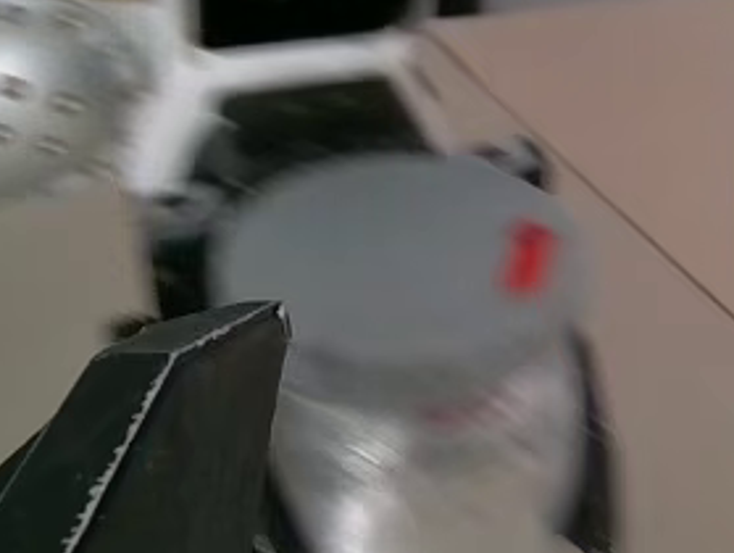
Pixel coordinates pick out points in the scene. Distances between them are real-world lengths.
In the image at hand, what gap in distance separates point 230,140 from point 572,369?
8.0cm

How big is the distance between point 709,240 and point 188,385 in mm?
465

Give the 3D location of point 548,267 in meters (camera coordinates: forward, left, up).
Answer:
(0.136, -0.024, 0.001)

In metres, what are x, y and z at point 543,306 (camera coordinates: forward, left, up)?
(0.130, -0.022, -0.004)

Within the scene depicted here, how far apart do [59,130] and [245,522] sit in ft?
0.601

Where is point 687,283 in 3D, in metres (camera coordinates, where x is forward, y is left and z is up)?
(0.479, -0.152, -0.003)

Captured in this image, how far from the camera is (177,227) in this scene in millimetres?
187

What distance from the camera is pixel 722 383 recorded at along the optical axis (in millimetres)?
418

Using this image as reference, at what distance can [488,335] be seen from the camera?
0.125 meters

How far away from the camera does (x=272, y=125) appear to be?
18.8 cm

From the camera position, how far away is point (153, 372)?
0.079 meters

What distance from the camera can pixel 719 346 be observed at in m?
0.438

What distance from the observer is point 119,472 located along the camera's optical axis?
0.069m

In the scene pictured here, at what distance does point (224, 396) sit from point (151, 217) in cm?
10.9

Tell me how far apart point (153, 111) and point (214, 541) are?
0.431 ft

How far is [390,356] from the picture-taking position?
12.3 cm

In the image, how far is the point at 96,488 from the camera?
0.068 meters
